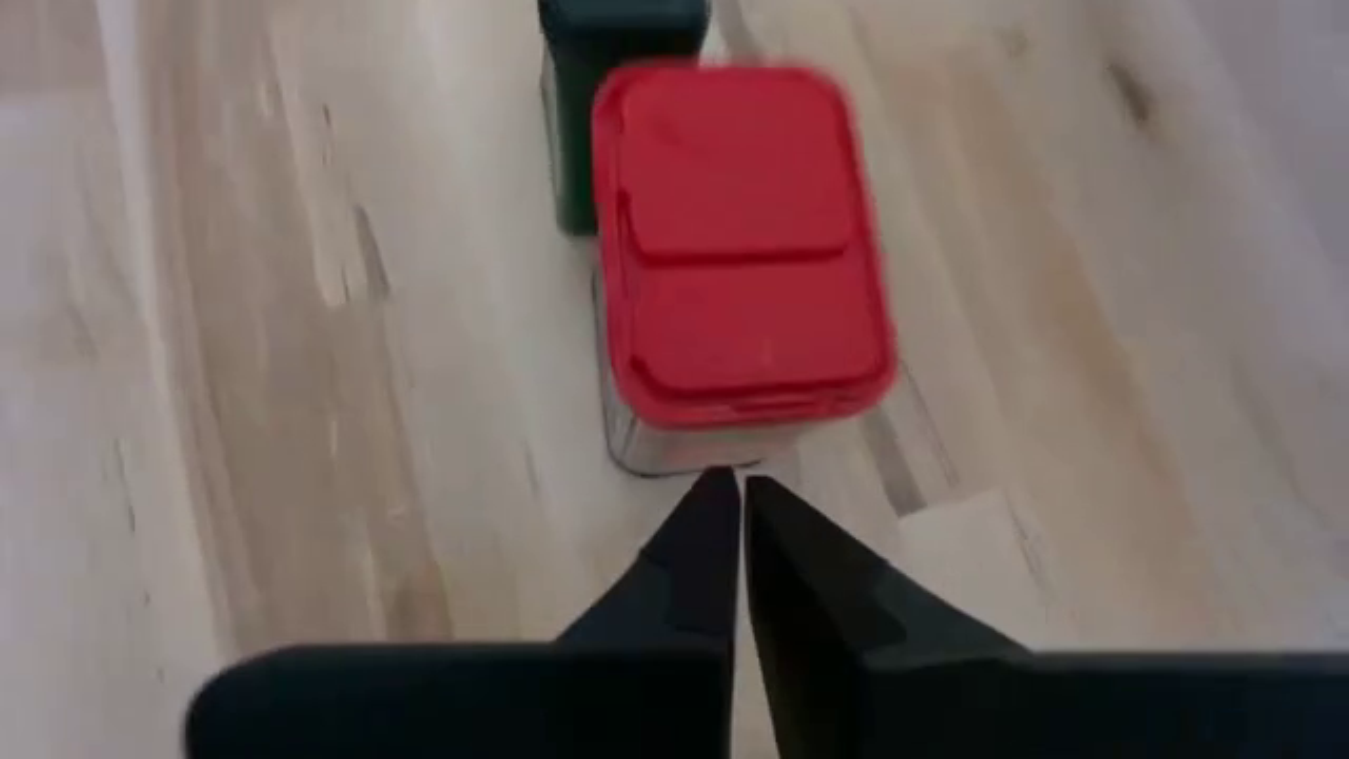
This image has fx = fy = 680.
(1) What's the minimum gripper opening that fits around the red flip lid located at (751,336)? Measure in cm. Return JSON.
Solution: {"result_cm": 4.6}
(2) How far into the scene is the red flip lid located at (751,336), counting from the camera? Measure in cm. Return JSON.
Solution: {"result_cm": 10.9}
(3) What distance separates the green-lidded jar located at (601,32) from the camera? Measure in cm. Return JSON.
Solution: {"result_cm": 11.9}
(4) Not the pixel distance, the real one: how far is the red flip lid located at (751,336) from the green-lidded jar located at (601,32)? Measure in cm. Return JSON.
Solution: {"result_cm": 6.0}
